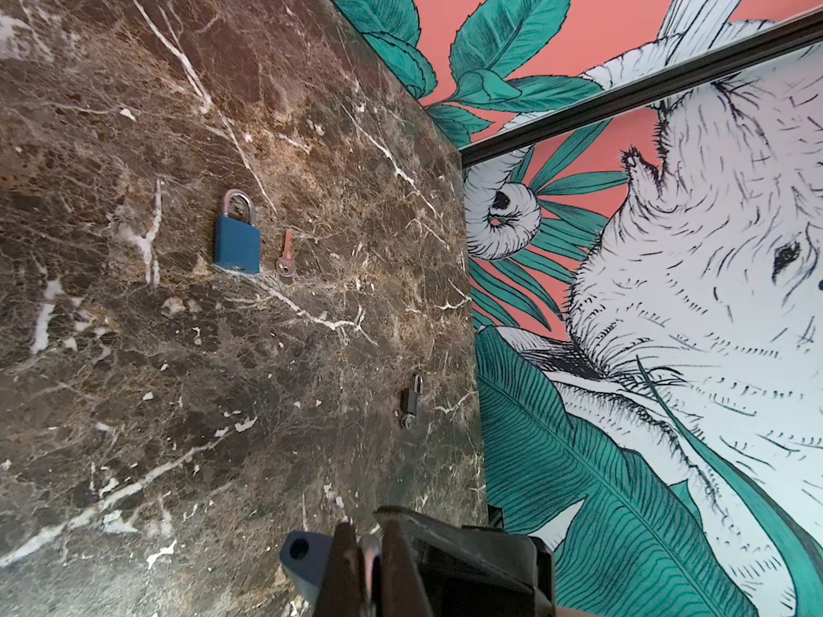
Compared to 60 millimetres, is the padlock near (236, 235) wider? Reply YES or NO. NO
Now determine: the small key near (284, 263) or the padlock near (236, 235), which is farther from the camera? The small key
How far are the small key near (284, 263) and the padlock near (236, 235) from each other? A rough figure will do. 61 millimetres
